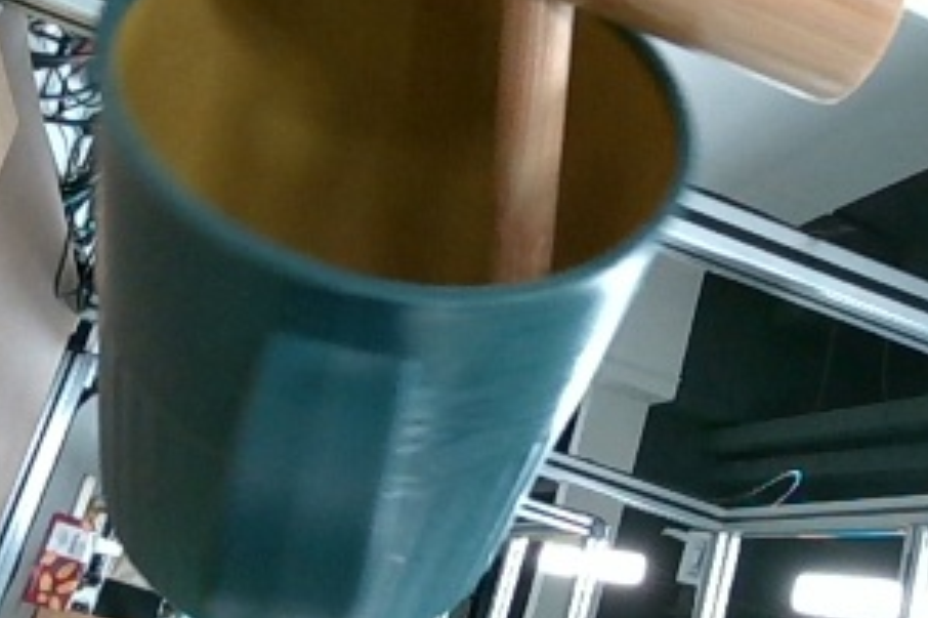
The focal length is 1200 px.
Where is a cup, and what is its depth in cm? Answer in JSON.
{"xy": [336, 404], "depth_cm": 14.2}
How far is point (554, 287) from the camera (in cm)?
13.5
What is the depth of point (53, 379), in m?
1.859
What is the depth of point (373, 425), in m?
0.145
